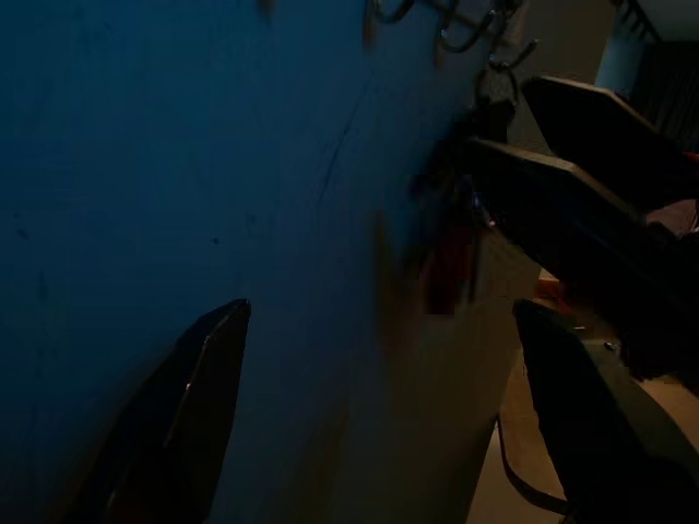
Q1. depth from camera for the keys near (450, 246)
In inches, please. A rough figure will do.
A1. 9

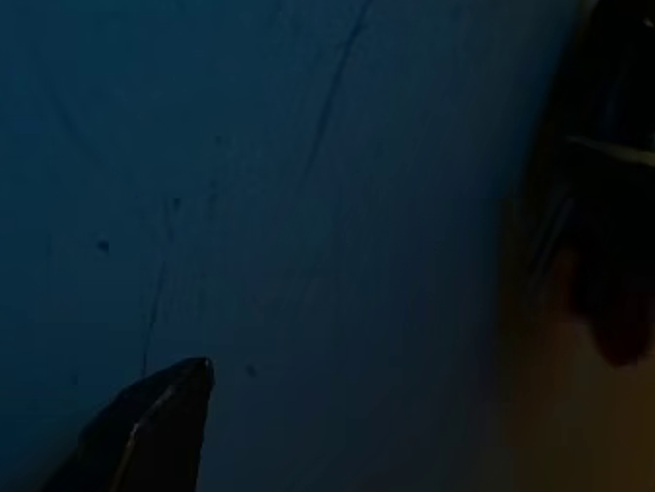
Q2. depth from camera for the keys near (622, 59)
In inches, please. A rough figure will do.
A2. 8

